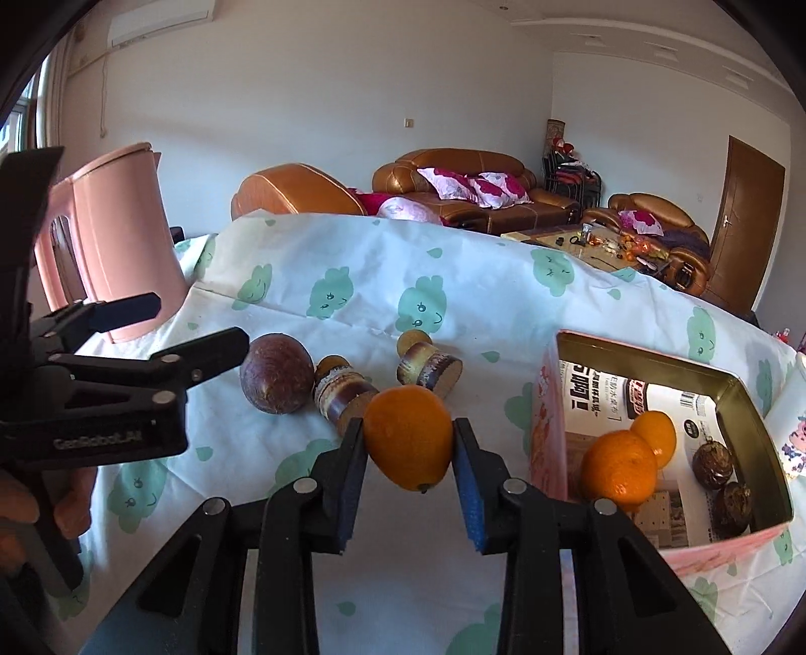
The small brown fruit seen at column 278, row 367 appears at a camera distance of 168 mm.
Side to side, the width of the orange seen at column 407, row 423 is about 30 mm.
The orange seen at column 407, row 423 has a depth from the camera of 101 mm.
